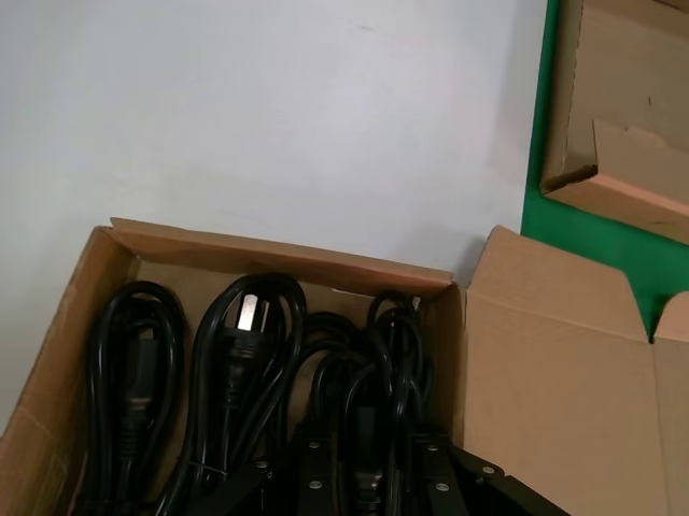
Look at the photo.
(1) Which is nearer in depth, pixel (36,440) or pixel (551,410)?
Solution: Pixel (36,440)
(2) How far does pixel (192,218) lie from the point of view of this shot? Give it in millimetres.
Solution: 257 mm
(3) From the camera, how far is pixel (650,429)? Give it in millimetres.
Solution: 281 mm
(4) Estimate the real-world distance between pixel (36,440) and pixel (137,134). Give it in millimetres.
Solution: 177 mm
(5) I'd like to know the distance between pixel (192,218) and pixel (551,410). Give it in millimetres.
Solution: 241 mm
(6) how far is pixel (605,264) from pixel (650,429) in real life
Give it in millimetres.
Solution: 114 mm
(7) What is the distance between the camera and pixel (605,264)? Give it in millimetres.
Solution: 292 mm
(8) What's the distance from my viewpoint to pixel (137,134)? Give it in millimetres.
Solution: 263 mm
